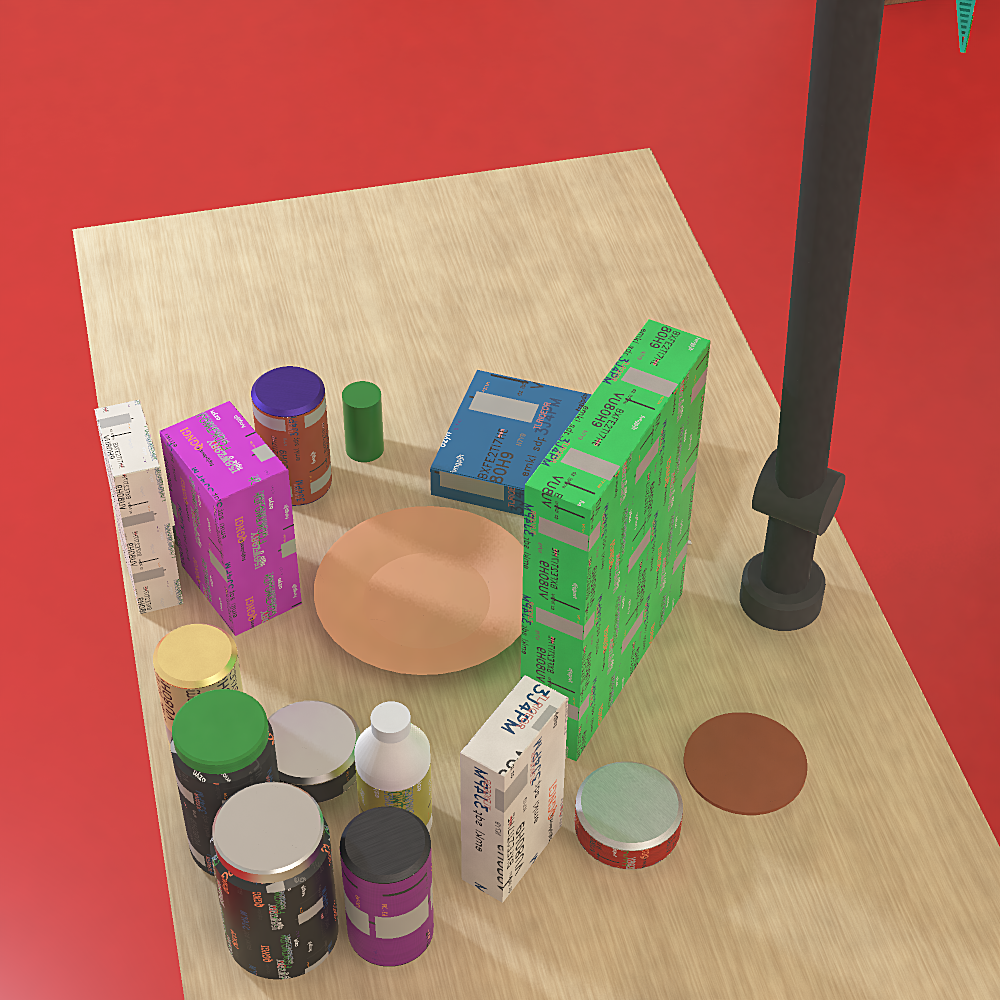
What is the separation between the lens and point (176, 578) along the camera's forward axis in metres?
1.690

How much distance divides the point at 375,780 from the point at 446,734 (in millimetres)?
153

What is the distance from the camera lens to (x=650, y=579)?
160.6 cm

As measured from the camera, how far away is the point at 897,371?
9.693 feet

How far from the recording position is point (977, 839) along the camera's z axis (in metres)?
1.549

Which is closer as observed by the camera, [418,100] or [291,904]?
[291,904]

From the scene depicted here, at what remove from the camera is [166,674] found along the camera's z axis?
150.5cm

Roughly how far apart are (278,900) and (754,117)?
91.88 inches

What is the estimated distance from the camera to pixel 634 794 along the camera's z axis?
1.534 metres

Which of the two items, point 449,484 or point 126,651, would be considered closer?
point 449,484

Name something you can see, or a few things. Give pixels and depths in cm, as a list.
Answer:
- can (315, 747): 156.4 cm
- cylinder (363, 421): 180.2 cm

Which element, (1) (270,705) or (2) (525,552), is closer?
(2) (525,552)

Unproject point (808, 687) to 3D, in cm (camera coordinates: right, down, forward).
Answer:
(26.3, 16.0, 165.5)

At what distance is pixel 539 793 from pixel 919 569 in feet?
4.355

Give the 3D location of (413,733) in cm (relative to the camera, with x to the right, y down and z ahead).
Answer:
(-6.6, 17.8, 147.6)

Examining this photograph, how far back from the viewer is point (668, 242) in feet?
6.808

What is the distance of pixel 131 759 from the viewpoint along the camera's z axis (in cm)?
244.0

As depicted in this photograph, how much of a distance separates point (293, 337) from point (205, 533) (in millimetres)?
384
